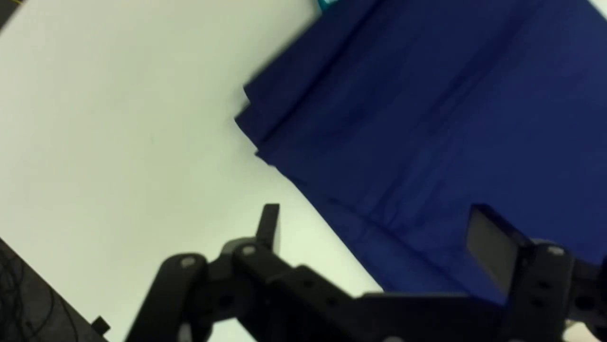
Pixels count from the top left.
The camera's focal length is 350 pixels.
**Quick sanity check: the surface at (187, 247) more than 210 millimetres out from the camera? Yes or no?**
yes

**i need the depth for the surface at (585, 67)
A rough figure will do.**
Approximately 233 millimetres.

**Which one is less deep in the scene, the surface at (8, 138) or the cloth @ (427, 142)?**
Should be the cloth @ (427, 142).

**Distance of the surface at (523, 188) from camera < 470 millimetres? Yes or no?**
yes

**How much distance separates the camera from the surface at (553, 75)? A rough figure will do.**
The depth is 235 millimetres.

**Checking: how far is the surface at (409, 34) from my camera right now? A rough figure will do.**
About 231 millimetres.

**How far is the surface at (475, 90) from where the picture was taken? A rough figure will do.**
Around 242 millimetres.

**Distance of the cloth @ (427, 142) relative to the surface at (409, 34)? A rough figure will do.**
About 76 millimetres apart.

